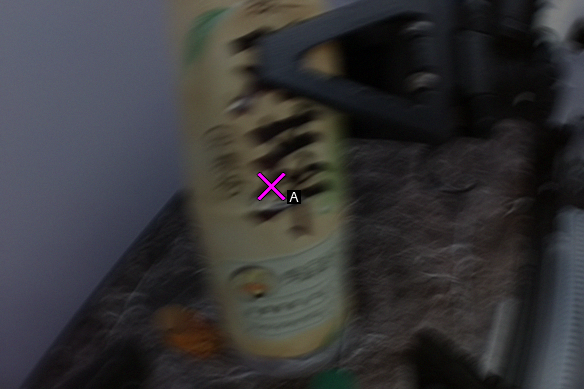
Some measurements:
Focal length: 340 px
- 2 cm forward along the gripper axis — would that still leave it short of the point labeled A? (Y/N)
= Y
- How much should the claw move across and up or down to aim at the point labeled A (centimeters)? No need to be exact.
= left 0 / up 4
